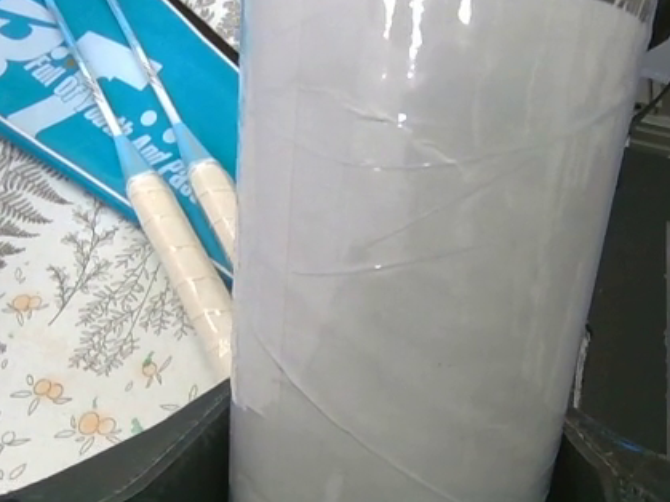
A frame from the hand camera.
1. If the camera were level and pointing due north, would the white tube be toward the east or west?
east
2. If you pull the white tube toward the centre of the photo, on which side of it are you, left or right?
left
